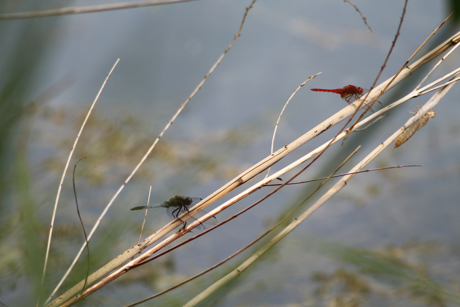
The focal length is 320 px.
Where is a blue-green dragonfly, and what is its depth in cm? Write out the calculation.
Location: (182, 209)
Endpoints: (131, 208), (215, 217)
Apparent size = sqrt((215 - 131)**2 + (217 - 208)**2) = 84 px
Actual size ~ 6.1 cm
Distance = focal length * actual size / apparent size = 320 * 6.1 / 84 = 23.2 cm
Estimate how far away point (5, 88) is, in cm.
10.8
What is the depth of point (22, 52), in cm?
10.4
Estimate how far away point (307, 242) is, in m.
0.168
